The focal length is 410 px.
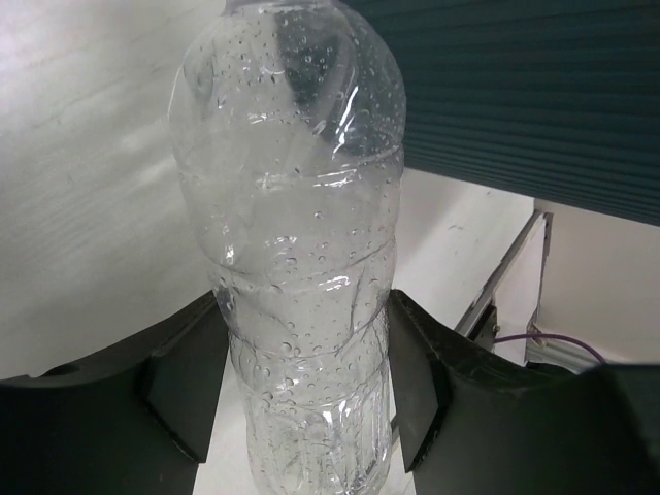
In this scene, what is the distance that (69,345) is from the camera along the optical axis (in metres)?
0.16

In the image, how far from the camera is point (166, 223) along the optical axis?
0.589ft

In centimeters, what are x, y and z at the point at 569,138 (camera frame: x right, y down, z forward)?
(8.1, -3.7, 13.1)

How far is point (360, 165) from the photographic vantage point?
14.9 cm

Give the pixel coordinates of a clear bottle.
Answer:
(294, 206)

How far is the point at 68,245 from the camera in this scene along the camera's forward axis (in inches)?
5.99

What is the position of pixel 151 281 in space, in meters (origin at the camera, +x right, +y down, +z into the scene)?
(-0.077, 0.013, 0.182)

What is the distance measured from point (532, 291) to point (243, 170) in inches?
28.83

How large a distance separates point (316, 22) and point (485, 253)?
424 mm

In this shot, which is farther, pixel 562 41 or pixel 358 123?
pixel 358 123

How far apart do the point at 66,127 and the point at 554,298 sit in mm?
826

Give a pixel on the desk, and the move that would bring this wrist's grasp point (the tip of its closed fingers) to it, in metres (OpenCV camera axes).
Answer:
(83, 206), offset (-0.086, -0.034, 0.003)

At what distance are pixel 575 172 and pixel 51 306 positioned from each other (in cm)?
20.0

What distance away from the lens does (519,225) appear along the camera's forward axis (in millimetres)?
575

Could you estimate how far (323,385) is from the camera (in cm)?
14.2

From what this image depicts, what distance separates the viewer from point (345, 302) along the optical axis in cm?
13.9

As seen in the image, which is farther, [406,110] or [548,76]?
[406,110]

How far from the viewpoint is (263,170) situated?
142mm

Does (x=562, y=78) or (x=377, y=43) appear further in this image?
(x=377, y=43)

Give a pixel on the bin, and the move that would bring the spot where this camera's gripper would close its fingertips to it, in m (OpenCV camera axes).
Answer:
[536,93], offset (0.075, -0.068, -0.019)
